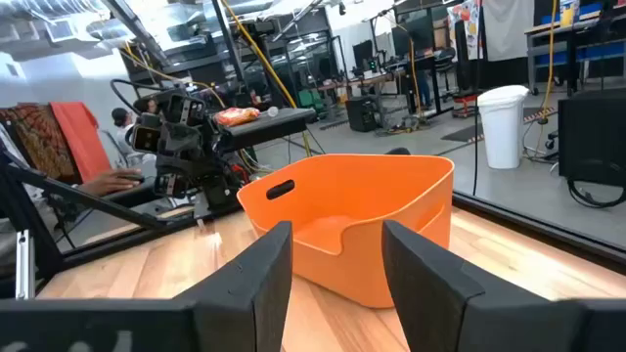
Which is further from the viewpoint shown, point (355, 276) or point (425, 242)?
point (355, 276)

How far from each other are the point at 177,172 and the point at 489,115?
8.032 ft

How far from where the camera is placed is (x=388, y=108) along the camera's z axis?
4658 millimetres

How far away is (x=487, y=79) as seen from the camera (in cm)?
419.4

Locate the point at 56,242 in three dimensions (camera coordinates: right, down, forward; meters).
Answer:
(-0.552, 0.140, 0.679)

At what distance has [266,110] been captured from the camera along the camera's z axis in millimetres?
1272

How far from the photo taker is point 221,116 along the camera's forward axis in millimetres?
1153

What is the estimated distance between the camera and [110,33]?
454.6cm

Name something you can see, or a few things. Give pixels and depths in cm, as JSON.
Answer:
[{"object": "table", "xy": [328, 321], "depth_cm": 34.4}]

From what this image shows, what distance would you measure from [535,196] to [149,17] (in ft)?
16.911

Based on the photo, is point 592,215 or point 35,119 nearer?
point 592,215

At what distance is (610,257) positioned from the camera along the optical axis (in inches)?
12.57

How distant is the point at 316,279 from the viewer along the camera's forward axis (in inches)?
15.27

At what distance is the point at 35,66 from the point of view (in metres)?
4.362

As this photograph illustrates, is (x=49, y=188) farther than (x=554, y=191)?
No

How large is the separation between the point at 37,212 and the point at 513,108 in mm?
2667

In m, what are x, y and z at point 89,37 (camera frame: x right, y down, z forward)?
(-3.148, -1.995, 4.460)

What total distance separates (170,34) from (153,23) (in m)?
0.260
